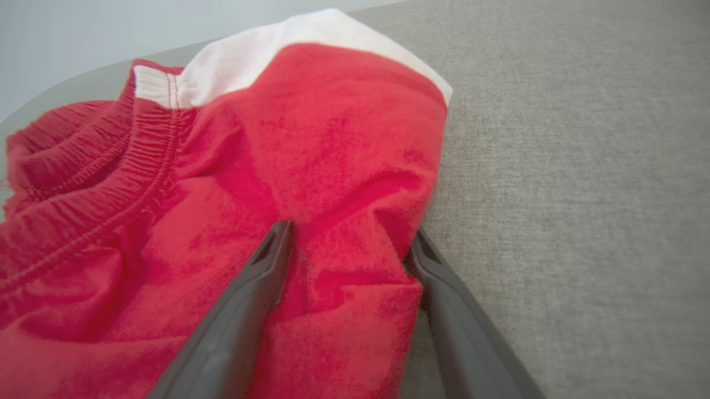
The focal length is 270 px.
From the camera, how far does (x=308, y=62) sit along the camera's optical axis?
0.410ft

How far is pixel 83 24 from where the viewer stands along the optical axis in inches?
19.63

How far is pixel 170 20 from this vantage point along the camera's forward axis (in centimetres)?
47.2

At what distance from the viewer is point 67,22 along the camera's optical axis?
19.66 inches

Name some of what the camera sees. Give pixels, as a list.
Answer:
- garment (305, 138)

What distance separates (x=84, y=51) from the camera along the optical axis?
0.543 metres

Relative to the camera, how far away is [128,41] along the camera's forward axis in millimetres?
518

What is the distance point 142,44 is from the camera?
0.519 metres

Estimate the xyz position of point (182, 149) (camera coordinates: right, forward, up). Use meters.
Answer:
(-0.092, 0.143, 0.038)

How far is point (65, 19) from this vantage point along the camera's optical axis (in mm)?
494
